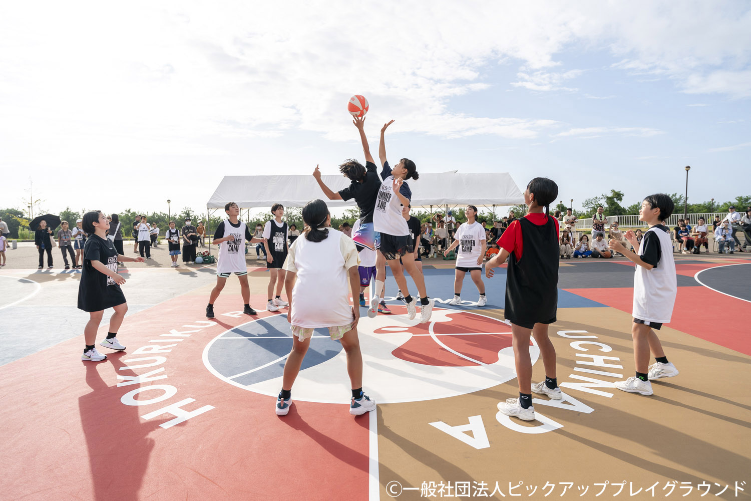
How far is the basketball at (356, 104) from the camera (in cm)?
553.9
